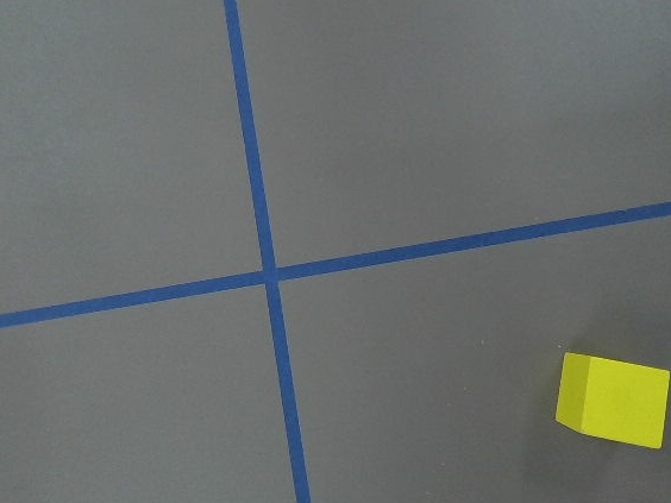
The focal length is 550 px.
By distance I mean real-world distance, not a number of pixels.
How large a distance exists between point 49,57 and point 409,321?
35.4cm

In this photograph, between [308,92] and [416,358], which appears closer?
[416,358]

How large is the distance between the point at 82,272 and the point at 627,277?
0.409 metres

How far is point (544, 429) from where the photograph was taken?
0.394 metres

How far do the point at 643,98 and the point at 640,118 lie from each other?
0.016 meters

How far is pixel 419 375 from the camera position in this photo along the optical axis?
1.322ft

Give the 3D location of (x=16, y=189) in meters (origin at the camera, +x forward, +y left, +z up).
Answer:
(0.436, 0.249, 0.048)

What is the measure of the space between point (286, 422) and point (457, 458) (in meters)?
0.126

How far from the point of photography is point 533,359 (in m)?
0.399

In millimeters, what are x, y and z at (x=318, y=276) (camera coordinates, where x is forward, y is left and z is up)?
(415, 13, -19)

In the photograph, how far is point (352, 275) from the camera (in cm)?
41.4

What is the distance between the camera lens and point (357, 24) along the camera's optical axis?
43.4 centimetres

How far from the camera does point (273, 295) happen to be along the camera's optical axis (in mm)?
416

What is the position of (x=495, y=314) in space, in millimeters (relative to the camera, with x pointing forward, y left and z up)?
(404, -118, -46)

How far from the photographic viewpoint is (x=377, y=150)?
423mm

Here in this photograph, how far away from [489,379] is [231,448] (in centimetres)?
19.4

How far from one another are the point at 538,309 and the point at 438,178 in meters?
0.122

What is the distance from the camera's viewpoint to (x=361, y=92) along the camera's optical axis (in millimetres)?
428

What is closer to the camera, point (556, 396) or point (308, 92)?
point (556, 396)

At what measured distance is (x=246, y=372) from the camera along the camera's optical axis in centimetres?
41.1
